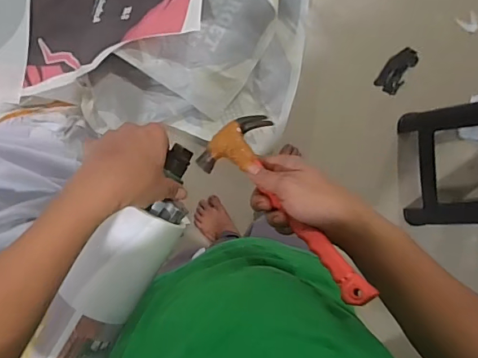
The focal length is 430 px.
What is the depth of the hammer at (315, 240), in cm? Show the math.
Edges: (211, 138), (378, 293)
Actual span across the view ≈ 24.6 cm
Apparent span = sqrt((378 - 211)^2 + (293 - 138)^2) = 228 px
Distance from the camera = focal length * actual span / apparent span = 430 * 24.6 / 228 = 46.4 cm
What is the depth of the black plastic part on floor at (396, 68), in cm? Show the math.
Edges: (412, 48), (382, 91)
Actual span across the view ≈ 17.1 cm
Apparent span = sqrt((412 - 382)^2 + (91 - 48)^2) = 52 px
Distance from the camera = focal length * actual span / apparent span = 430 * 17.1 / 52 = 141.4 cm
